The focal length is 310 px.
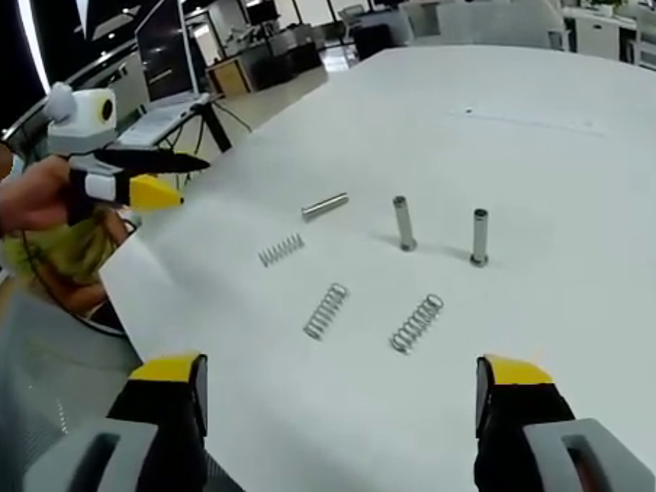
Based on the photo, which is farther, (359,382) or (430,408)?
(359,382)

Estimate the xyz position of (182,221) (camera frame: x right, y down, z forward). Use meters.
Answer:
(-0.255, -0.040, 0.494)

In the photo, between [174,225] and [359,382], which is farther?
[174,225]

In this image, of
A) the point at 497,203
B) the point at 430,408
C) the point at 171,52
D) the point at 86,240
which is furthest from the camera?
the point at 86,240

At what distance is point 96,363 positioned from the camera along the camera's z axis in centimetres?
29.5

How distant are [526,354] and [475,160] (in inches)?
10.49

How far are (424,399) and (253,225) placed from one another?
310 millimetres

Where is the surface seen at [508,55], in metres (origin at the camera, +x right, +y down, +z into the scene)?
(0.530, -0.551, 0.660)

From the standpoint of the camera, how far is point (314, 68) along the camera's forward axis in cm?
460.8

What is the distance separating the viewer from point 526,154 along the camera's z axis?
0.34m

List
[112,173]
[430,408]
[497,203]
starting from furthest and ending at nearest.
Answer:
[497,203]
[112,173]
[430,408]

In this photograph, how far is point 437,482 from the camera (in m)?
0.15

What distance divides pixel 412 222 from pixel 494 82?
47.6cm

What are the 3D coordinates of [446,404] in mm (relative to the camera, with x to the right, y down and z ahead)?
(81, 112, 184)

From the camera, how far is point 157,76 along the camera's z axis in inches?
22.52

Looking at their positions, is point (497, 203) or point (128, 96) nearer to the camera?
point (497, 203)

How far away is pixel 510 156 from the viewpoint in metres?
0.34

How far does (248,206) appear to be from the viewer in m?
0.45

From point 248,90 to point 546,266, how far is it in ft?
16.77

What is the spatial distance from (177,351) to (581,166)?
1.745 ft

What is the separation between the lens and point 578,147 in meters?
0.31

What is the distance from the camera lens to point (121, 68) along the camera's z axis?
4.11 meters

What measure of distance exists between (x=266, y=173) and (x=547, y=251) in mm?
439
